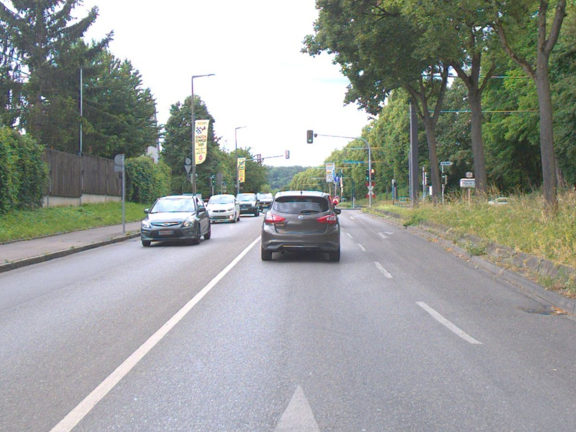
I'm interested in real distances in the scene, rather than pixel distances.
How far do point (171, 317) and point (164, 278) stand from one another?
182 inches

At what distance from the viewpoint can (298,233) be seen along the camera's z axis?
53.3 ft

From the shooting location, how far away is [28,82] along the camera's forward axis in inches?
1686

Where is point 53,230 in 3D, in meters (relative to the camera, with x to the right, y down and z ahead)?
(-8.51, 0.50, 28.16)

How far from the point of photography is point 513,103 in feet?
193

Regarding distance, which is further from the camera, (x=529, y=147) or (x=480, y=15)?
(x=529, y=147)

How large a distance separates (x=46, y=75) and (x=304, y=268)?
109 feet

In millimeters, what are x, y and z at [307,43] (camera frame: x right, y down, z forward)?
(909, -7747, 35785)

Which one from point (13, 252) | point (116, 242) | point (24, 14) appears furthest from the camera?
point (24, 14)

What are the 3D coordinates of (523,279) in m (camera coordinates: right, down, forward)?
(4.02, 1.03, 12.97)

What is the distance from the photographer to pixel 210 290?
12.0 m

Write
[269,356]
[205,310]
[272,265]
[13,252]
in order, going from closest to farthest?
[269,356] < [205,310] < [272,265] < [13,252]

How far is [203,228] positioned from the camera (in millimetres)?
24576

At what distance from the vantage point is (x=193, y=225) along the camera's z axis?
24.1 m

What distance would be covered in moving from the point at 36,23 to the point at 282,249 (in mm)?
31042

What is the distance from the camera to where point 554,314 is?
9788 millimetres

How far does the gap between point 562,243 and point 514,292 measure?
2.39 meters

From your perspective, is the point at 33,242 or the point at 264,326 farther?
the point at 33,242

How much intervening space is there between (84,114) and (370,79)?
20909 millimetres

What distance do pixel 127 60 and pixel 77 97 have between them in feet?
48.9

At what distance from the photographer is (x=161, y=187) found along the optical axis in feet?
188

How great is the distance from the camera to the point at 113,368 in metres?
6.75

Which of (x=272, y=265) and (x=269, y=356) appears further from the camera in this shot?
(x=272, y=265)
